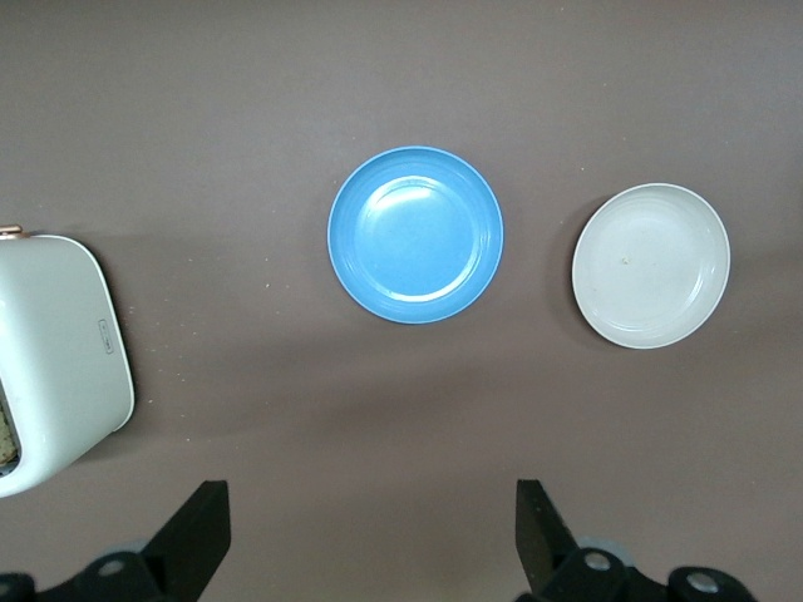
Q1. Would a 4 inches slot accommodate the beige plate at (651, 266) widthwise? (yes/no)
A1. No.

Q2. Roughly how far is the toaster at (57, 364) from the blue plate at (415, 236) in the actual scene? I need it in inches. Round it. Reply in plain English.
A2. A straight line from the toaster at (57, 364) to the blue plate at (415, 236) would be 15 inches long.

Q3. Depth check: which is nearer the camera, the toaster at (57, 364) or the beige plate at (651, 266)? Reply in plain English.
A3. Between the toaster at (57, 364) and the beige plate at (651, 266), the one more in the foreground is the toaster.

